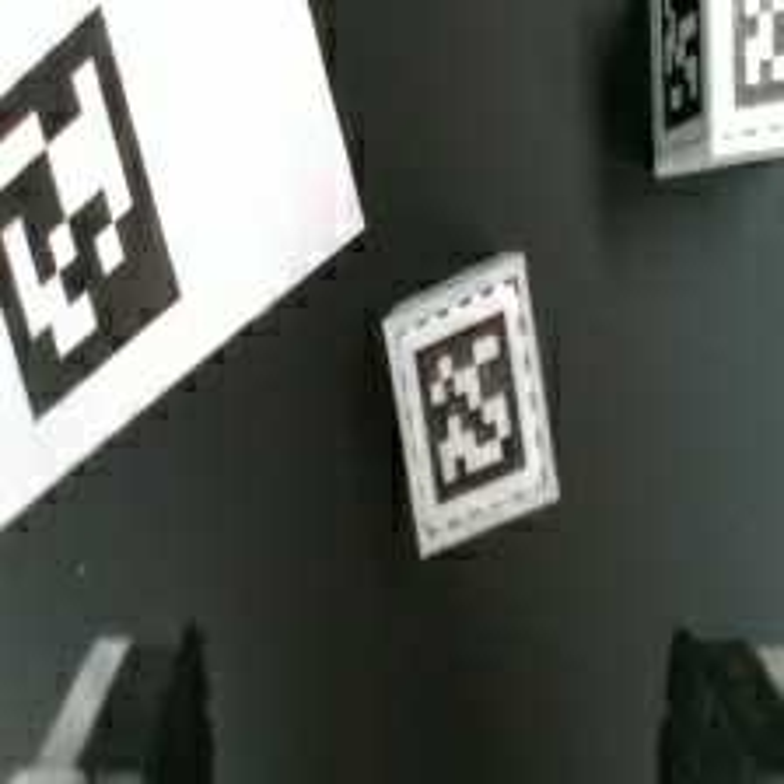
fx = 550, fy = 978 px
check: width of the tagged white block @ column 463, row 355 < 2 centimetres? Return a boolean.
Answer: False
i need the depth for the tagged white block @ column 463, row 355
Report lengths in cm. Reply in plain English.
Answer: Its depth is about 11.8 centimetres.
